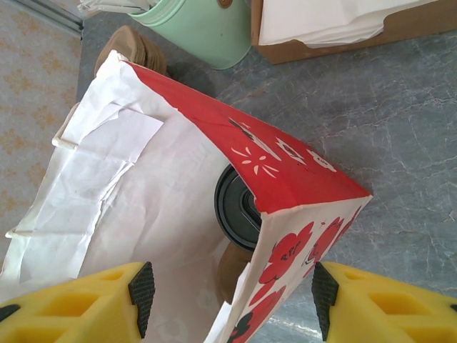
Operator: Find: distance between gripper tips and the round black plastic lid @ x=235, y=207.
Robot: 144 mm
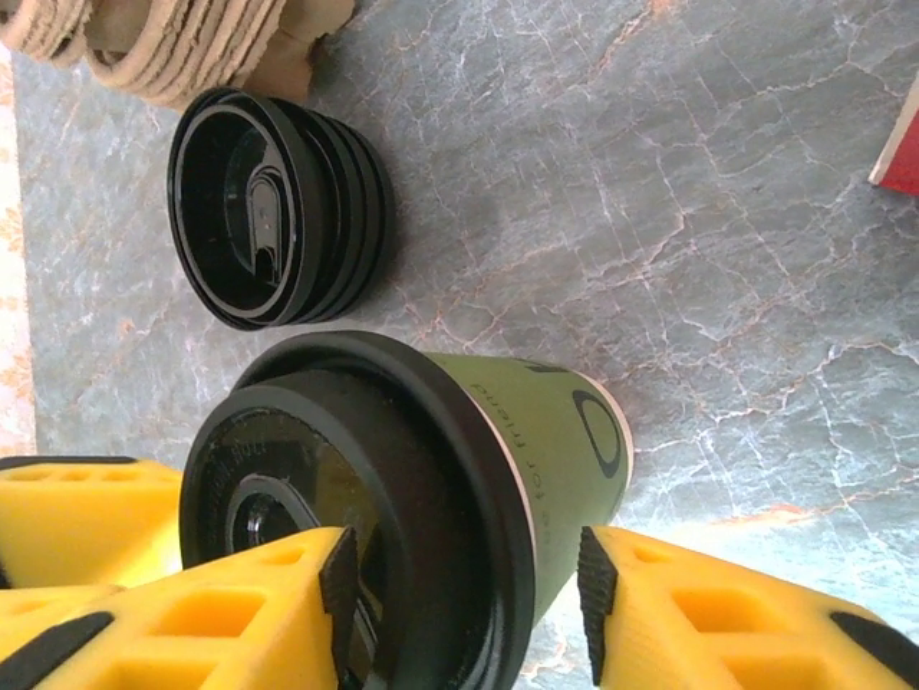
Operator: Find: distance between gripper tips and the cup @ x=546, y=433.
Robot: 41 mm
